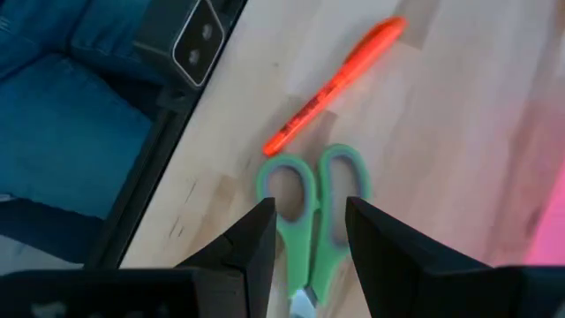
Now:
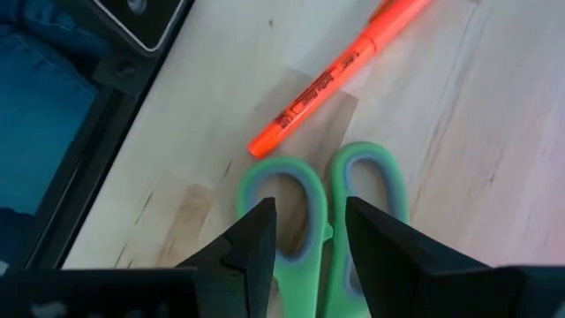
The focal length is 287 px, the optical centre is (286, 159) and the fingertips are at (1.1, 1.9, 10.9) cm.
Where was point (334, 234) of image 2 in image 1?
[320, 205]
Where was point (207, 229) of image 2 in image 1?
[234, 205]
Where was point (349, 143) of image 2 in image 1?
[330, 145]
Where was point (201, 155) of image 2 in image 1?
[229, 154]
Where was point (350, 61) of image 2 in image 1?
[330, 90]
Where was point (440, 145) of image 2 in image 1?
[393, 145]
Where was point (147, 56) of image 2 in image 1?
[196, 89]
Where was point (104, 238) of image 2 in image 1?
[164, 213]
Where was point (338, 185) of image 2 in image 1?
[323, 173]
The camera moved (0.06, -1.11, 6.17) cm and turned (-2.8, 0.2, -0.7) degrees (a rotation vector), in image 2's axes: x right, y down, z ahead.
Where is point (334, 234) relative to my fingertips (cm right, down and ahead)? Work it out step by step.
Same point in image 1: (320, 205)
Lens distortion: small
Without the rotation = (320, 205) rotated by (2.8, -0.2, 0.7) degrees = (318, 191)
Disparity in y = 191 − 234 = -43 px
Pixels from centre = 191 − 159 = 32 px
Depth = (focal length × move down − pixels from centre × move ahead) ÷ disparity = (287 × (-1.11) − 32 × 6.17) ÷ (-43) = (-318.57 − 197.44) ÷ (-43) = -516.01 ÷ (-43) = 12.0 cm
Right of the camera = (x − centre x) × depth ÷ focal length = (334 − 286) × 12.0 ÷ 287 = 2.0 cm
Down from the camera = (y − centre y) × depth ÷ focal length = (234 − 159) × 12.0 ÷ 287 = 3.1 cm
Offset = (right, down, depth) − fingertips = (2.0, 3.1, 12.0) − (1.1, 1.9, 10.9) = (0.9, 1.2, 1.1) cm
Between the fingers? maybe
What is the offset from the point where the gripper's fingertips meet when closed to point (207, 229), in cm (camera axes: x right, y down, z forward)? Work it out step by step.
Same point in image 1: (234, 205)
Lens distortion: small
Without the rotation = (234, 205) rotated by (2.8, -0.2, 0.7) degrees = (233, 190)
Disparity in y = 190 − 229 = -39 px
Pixels from centre = 190 − 159 = 31 px
Depth = (focal length × move down − pixels from centre × move ahead) ÷ disparity = (287 × (-1.11) − 31 × 6.17) ÷ (-39) = (-318.57 − 191.27) ÷ (-39) = -509.84 ÷ (-39) = 13.1 cm
Right of the camera = (x − centre x) × depth ÷ focal length = (207 − 286) × 13.1 ÷ 287 = -3.6 cm
Down from the camera = (y − centre y) × depth ÷ focal length = (229 − 159) × 13.1 ÷ 287 = 3.2 cm
Offset = (right, down, depth) − fingertips = (-3.6, 3.2, 13.1) − (1.1, 1.9, 10.9) = (-4.7, 1.3, 2.2) cm
Between the fingers? no
